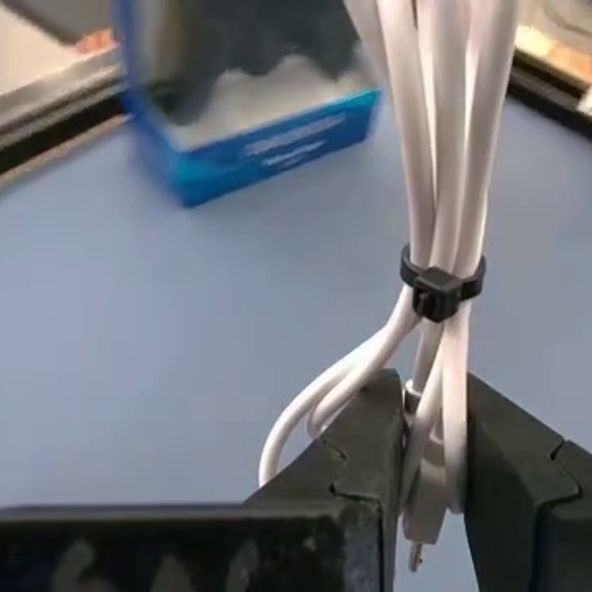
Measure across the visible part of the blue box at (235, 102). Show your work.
Actual span ~ 19.0 cm
Edges: (125, 102), (379, 102)
Apparent span = 379 - 125 = 254 px
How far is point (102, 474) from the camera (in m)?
0.24
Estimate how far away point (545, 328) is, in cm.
37.5
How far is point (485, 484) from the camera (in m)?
0.08
